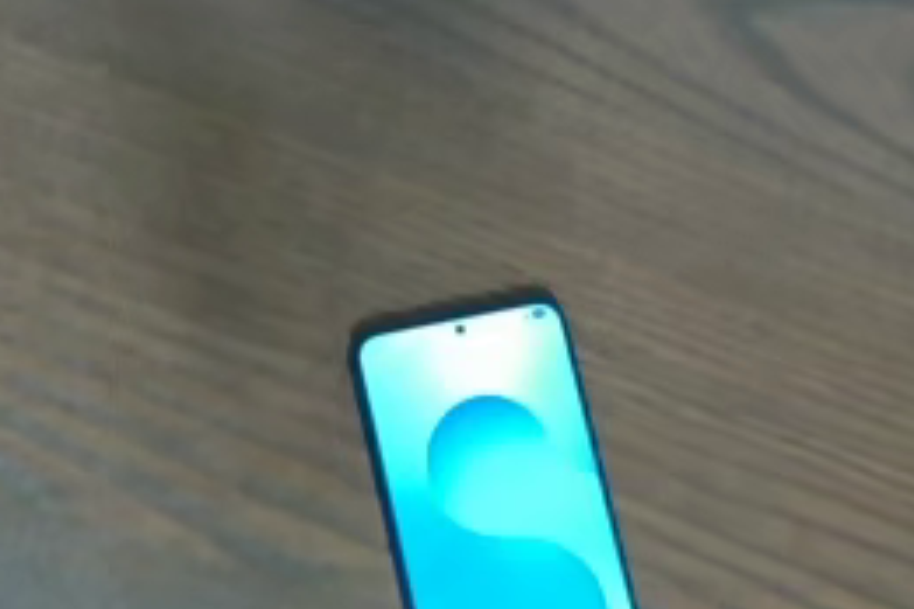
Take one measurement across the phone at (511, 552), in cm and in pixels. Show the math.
True size ≈ 7.2 cm
Opposite edges: (401, 578), (612, 530)
Apparent size = √((612 - 401)² + (578 - 530)²) = 216 px
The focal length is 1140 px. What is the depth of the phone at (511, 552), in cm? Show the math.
Distance = focal length × true size / apparent size = 1140 × 7.2 / 216 = 38.0 cm
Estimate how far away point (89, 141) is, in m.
0.37
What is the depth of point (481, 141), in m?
0.40
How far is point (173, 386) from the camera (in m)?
0.36
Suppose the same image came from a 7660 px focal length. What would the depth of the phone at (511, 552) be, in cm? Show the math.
Distance = focal length × true size / apparent size = 7660 × 7.2 / 216 = 255.3 cm
